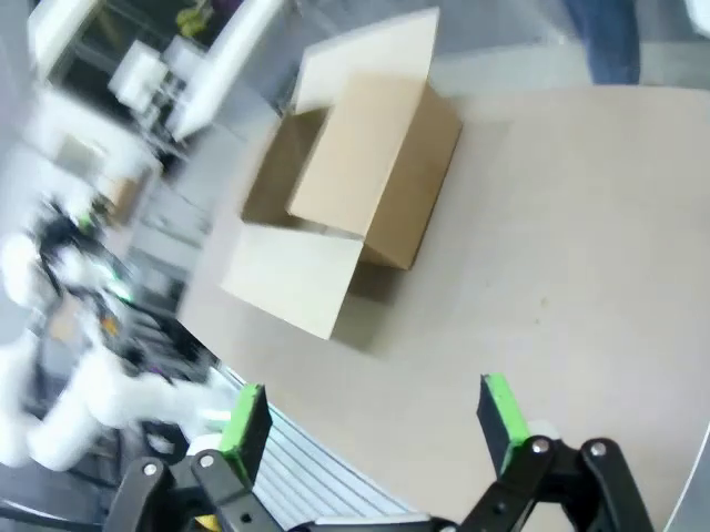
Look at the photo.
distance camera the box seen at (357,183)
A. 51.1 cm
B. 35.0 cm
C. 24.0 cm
A

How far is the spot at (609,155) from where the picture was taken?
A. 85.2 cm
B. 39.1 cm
B

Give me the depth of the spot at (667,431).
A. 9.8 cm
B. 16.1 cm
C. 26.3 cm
C

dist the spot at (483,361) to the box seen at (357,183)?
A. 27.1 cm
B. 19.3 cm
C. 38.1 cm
A

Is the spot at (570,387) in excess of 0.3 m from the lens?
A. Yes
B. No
A

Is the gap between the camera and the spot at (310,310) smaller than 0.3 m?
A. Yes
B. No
B

